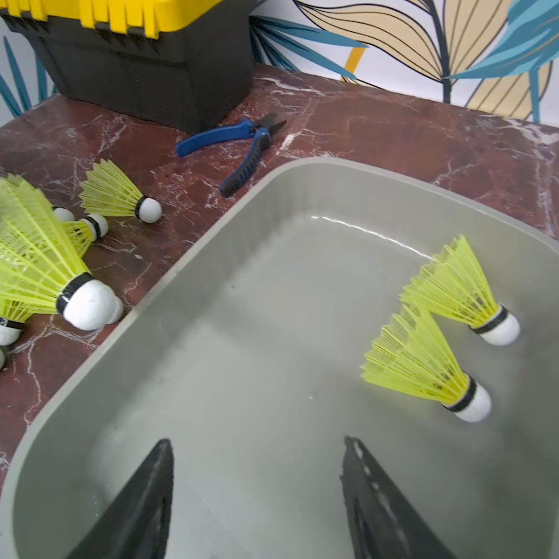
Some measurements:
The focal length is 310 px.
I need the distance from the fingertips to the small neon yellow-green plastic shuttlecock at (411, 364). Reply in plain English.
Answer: Right now, the small neon yellow-green plastic shuttlecock at (411, 364) is 5.7in from the gripper tips.
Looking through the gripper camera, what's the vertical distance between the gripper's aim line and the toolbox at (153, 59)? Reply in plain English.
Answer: In the eye-in-hand camera, the up/down gap between the gripper's aim and the toolbox is 5.4in up.
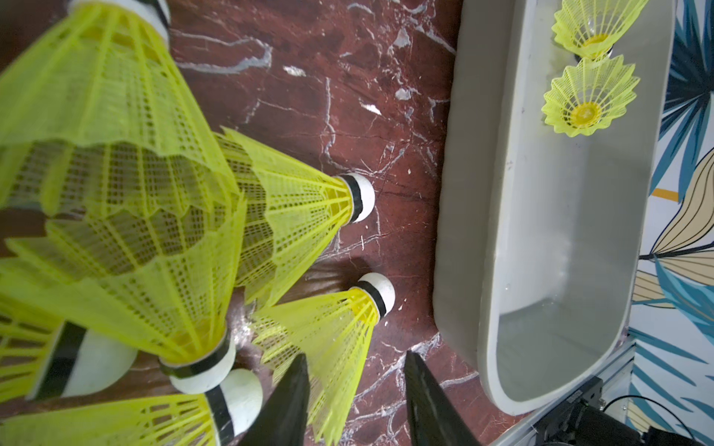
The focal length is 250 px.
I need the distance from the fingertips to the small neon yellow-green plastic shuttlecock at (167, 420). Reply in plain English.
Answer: Right now, the small neon yellow-green plastic shuttlecock at (167, 420) is 3.0in from the gripper tips.
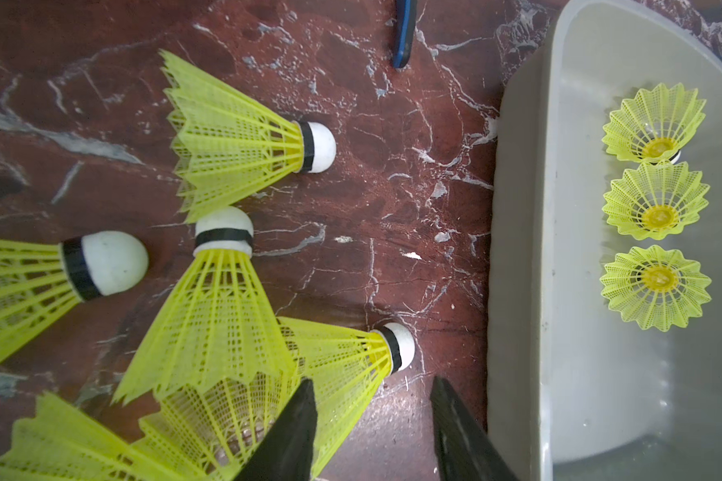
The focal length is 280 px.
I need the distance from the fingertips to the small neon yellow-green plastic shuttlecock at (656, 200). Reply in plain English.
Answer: Right now, the small neon yellow-green plastic shuttlecock at (656, 200) is 12.0in from the gripper tips.
